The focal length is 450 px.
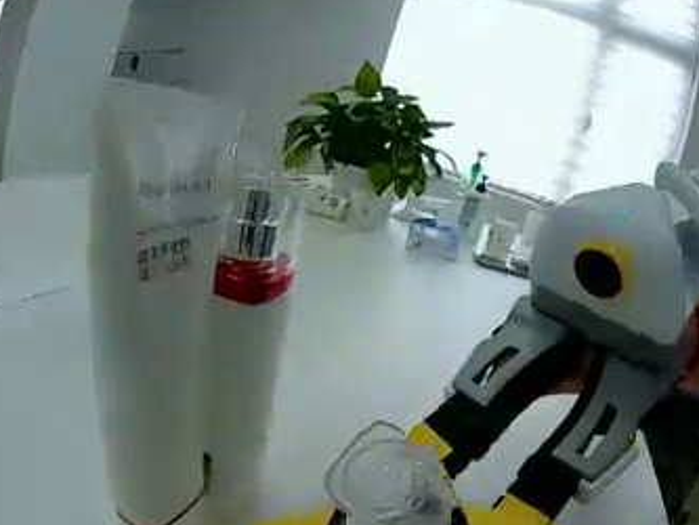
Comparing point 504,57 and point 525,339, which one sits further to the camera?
point 504,57

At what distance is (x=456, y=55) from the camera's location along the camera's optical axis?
226.0cm

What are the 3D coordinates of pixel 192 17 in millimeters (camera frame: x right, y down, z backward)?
(-1195, -1826, -2794)

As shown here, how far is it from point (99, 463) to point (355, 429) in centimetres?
17.0

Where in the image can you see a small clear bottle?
(389, 494)

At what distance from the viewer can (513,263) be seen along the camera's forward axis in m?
0.99

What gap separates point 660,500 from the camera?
24.9 cm

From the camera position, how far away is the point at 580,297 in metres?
0.16

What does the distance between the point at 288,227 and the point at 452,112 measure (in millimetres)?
2376

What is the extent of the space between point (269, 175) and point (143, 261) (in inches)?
2.58

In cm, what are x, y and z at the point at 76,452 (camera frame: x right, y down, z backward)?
(-15.6, 10.0, -19.7)

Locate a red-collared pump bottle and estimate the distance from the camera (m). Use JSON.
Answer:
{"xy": [250, 324], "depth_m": 0.165}

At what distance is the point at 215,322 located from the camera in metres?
0.16

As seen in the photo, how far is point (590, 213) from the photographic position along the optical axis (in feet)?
0.50

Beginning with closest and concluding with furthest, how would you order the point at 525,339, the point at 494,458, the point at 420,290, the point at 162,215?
the point at 162,215
the point at 525,339
the point at 494,458
the point at 420,290

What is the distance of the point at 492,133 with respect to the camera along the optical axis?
226.8 centimetres

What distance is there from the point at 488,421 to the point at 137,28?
3887 millimetres

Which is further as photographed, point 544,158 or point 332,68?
point 332,68

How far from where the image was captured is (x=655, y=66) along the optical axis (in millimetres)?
1828

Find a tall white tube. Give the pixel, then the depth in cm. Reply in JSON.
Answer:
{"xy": [158, 311], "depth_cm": 12.3}
